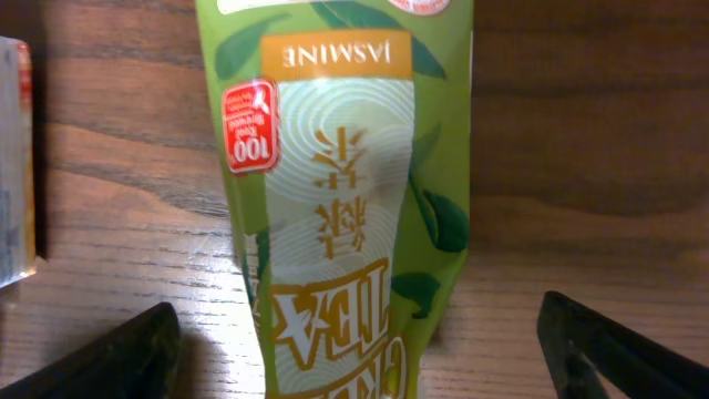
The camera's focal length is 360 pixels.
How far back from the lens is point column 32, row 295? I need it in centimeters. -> ~12.5 centimeters
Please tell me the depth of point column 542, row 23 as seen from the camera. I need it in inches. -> ~4.0 inches
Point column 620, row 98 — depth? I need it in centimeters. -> ~10.5 centimeters
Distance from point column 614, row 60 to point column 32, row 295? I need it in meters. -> ~0.204 meters
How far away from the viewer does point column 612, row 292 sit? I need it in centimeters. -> ~11.7 centimeters
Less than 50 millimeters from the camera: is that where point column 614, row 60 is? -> no
